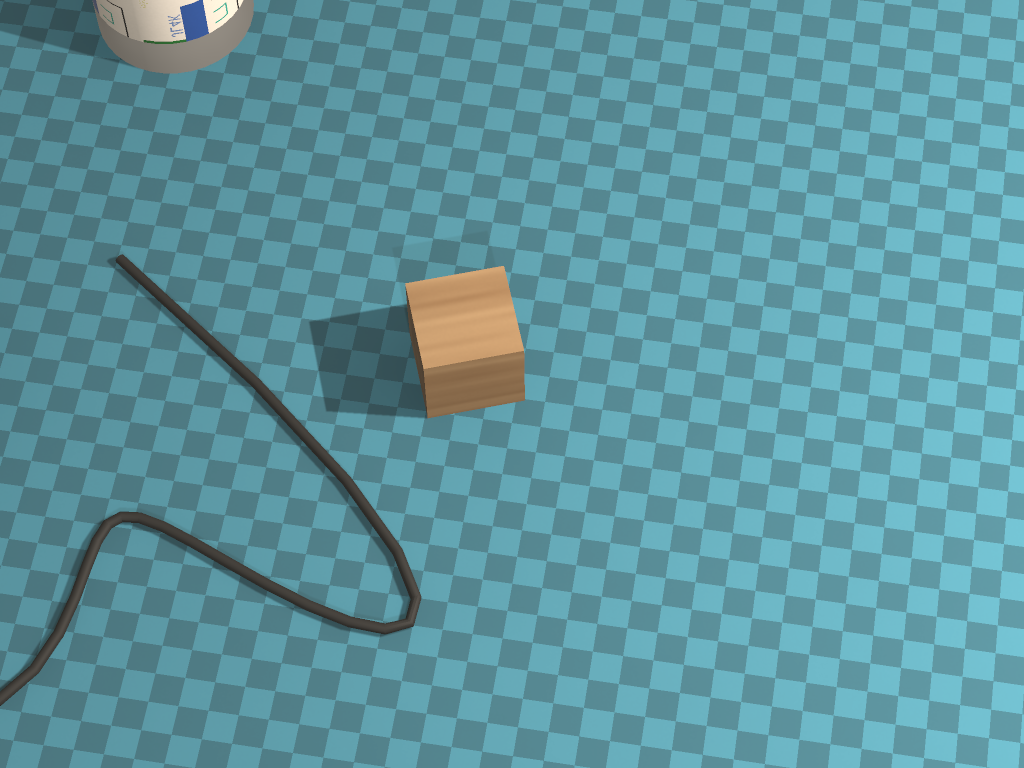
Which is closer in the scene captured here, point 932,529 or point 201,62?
point 932,529

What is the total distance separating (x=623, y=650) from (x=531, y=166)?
0.525 ft

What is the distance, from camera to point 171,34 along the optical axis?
77.5 cm

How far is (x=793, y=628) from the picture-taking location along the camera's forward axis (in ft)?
2.291

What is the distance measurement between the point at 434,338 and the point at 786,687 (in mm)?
136

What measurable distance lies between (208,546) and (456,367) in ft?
0.277

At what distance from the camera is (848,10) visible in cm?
80.1

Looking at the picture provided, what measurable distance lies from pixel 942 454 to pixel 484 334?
134mm

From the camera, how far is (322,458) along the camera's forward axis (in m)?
0.723

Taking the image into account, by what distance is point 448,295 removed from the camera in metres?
0.719

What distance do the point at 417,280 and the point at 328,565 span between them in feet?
0.312

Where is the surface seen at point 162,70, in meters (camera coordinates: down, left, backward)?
(-0.097, 0.108, -0.791)

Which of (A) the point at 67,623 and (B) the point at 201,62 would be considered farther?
(B) the point at 201,62

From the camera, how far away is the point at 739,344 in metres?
0.743

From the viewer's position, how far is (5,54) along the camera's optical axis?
797mm

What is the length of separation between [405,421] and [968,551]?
0.531ft

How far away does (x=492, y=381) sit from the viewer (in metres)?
0.721

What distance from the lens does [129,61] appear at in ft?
2.602

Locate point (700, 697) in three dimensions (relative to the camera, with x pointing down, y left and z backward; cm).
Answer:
(8.4, -5.1, -68.9)

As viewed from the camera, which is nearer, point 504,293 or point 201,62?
point 504,293

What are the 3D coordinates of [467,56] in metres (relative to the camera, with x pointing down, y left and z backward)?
(-0.101, 0.014, -0.794)
